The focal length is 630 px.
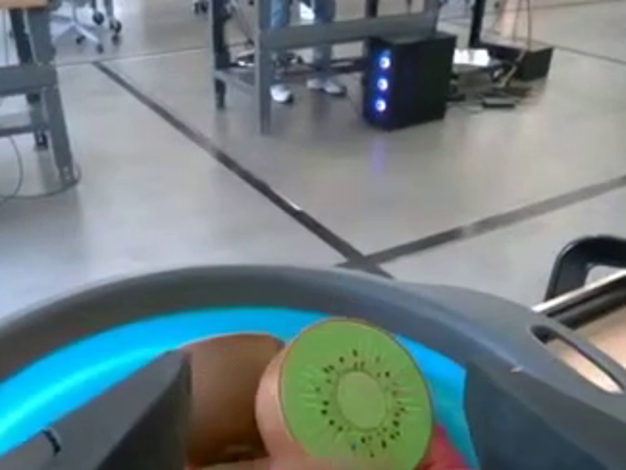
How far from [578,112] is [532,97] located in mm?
403

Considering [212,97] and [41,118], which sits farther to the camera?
[212,97]

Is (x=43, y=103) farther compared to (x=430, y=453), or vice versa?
(x=43, y=103)

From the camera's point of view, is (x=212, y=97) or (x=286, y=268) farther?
(x=212, y=97)

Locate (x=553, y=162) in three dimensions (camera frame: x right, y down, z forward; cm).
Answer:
(127.3, -37.7, 344.0)

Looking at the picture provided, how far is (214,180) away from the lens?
3106 mm

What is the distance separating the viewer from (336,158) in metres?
3.464

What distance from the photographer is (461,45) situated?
4.894 meters

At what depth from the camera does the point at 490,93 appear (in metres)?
4.491

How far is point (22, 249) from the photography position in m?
2.391

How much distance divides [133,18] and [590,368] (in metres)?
5.902

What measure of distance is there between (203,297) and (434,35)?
3.932 metres

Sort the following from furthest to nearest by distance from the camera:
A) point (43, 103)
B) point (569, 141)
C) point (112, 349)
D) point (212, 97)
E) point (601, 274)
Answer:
point (212, 97)
point (569, 141)
point (43, 103)
point (601, 274)
point (112, 349)

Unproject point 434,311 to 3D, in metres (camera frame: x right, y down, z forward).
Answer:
(0.041, 0.026, 0.216)

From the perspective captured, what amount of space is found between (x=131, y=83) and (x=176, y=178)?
1701 millimetres

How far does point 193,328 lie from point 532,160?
3.488 meters

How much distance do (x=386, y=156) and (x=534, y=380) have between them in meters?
3.468

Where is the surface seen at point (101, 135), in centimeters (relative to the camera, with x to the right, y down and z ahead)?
(-121.6, -56.4, 354.7)

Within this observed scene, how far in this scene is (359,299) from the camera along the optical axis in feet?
0.742

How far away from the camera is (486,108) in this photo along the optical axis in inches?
169.51

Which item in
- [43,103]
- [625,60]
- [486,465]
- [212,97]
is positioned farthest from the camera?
[625,60]

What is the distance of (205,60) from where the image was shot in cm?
494.9

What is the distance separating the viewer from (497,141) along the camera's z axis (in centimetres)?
374.9
